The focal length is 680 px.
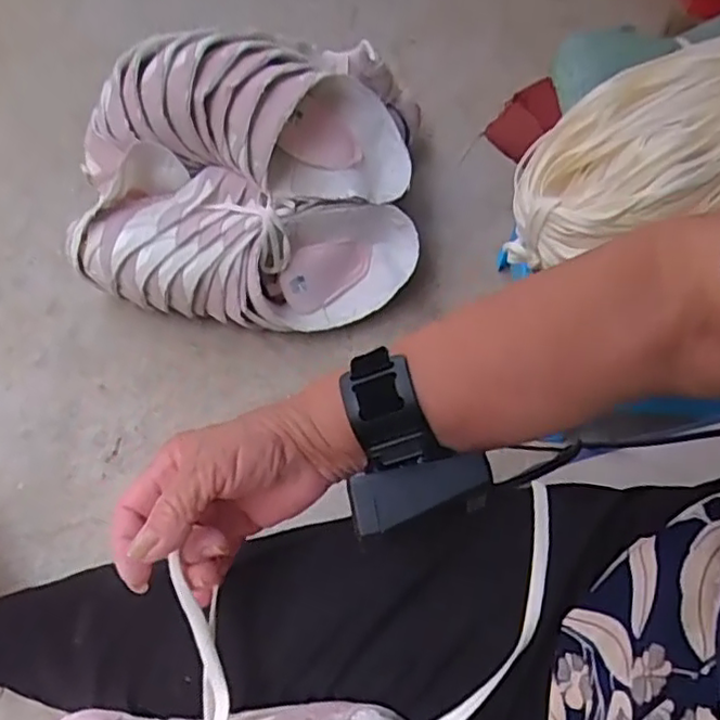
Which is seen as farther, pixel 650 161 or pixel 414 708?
pixel 650 161

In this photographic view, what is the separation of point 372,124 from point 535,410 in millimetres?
686

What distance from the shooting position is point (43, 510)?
80.6 centimetres

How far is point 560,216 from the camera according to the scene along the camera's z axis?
1.899ft

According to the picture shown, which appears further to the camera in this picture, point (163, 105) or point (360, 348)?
point (360, 348)

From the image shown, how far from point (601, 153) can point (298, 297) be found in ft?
1.391

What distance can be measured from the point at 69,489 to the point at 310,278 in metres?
0.393

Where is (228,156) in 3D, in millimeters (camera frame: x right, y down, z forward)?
(-161, -248, 836)

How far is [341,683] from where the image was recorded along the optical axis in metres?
0.391

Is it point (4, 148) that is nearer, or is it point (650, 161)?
point (650, 161)

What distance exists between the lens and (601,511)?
0.398m

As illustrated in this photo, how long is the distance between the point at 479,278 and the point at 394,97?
30.5 centimetres

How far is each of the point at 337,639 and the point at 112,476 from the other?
20.41 inches

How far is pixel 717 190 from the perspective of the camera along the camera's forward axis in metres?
0.564

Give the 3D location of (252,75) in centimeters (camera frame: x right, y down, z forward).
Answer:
(-12.4, -32.8, 78.8)

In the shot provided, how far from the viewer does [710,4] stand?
1233mm

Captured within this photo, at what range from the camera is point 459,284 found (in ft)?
3.241

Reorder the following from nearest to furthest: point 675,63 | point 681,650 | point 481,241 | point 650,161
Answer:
point 681,650 → point 650,161 → point 675,63 → point 481,241

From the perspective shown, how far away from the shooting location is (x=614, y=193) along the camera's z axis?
564 mm

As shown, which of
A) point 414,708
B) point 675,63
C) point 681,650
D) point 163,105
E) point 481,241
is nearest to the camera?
point 681,650

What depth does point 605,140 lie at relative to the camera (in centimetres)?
60.1

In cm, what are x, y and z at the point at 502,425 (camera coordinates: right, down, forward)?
(6.9, 3.2, 33.3)

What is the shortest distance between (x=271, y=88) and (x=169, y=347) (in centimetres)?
35.8
